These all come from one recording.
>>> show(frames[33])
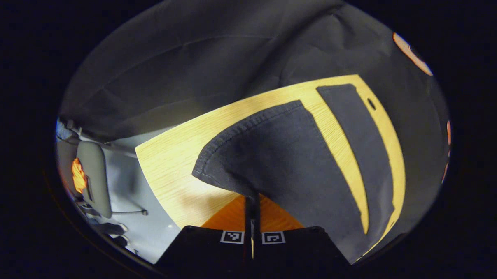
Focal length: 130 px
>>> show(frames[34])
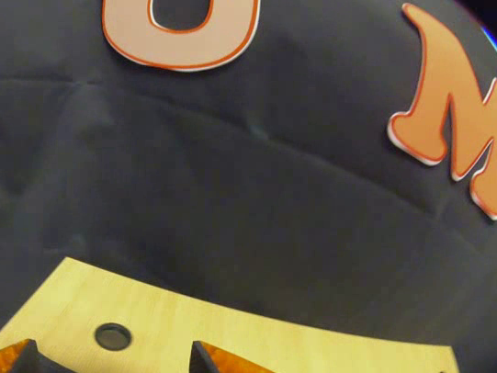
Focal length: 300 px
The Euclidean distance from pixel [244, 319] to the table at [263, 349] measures 7 centimeters.
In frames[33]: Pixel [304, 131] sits 19 centimeters from the camera.
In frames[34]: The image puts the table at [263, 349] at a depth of 39 centimeters.
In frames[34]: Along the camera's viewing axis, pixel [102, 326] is 31 centimeters out.
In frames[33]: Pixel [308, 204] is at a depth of 15 centimeters.
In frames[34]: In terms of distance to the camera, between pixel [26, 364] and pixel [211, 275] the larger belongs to pixel [211, 275].
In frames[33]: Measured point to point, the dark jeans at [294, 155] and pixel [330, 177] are 8 centimeters apart.
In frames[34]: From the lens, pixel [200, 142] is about 40 centimeters away.
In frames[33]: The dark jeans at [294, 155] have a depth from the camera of 17 centimeters.
